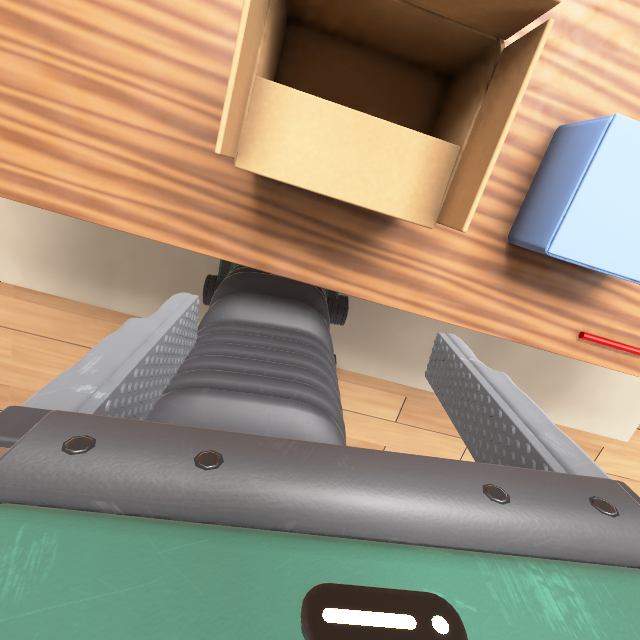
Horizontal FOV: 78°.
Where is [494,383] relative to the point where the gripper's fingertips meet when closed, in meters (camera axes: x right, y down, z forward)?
(0.063, 0.014, -0.046)

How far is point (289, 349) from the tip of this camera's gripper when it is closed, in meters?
0.472

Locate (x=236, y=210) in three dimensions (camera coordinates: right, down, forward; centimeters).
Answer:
(-11.5, -15.0, 54.0)

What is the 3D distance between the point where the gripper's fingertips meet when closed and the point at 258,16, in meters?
0.295

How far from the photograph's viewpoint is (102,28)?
0.464 metres

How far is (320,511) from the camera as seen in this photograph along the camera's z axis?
0.059 metres

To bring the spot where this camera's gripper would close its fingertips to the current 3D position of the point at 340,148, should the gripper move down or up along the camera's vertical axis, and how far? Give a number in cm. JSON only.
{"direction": "up", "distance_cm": 17.8}

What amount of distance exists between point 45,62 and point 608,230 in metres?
0.700

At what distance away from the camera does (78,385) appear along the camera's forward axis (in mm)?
96

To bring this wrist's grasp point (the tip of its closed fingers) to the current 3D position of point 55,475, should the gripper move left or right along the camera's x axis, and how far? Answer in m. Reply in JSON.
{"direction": "left", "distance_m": 0.037}

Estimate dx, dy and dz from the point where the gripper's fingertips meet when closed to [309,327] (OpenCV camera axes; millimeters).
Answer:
(-19, 6, 559)

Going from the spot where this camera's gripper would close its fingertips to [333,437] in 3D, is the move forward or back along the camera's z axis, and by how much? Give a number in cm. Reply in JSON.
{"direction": "forward", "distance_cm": 32.8}

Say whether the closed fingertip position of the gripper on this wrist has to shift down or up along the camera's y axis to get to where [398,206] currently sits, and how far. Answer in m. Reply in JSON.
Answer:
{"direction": "up", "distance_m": 0.126}

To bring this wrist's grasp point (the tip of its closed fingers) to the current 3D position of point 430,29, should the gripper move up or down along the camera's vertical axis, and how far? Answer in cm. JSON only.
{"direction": "up", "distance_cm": 28.9}

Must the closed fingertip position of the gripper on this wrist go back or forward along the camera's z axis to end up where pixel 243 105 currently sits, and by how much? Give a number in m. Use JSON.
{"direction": "forward", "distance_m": 0.173}

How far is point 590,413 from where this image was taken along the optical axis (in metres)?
1.601

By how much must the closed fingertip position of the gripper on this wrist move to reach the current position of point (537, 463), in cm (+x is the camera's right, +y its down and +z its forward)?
(5.9, 3.0, -8.1)

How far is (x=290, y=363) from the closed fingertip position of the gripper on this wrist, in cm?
43.1

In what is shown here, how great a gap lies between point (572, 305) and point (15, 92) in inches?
32.01

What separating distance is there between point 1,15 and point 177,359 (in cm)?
57.2
